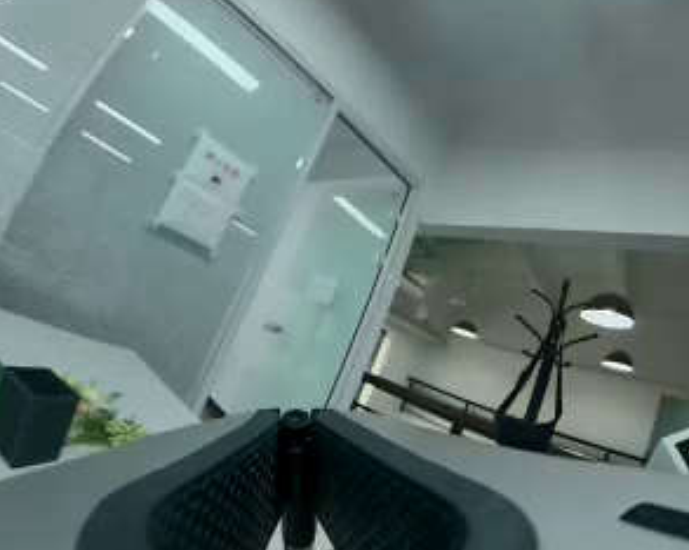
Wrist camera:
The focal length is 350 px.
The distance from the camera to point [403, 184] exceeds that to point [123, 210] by 132 cm.
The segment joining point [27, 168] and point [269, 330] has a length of 193 cm.
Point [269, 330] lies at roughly 261 cm from the camera.
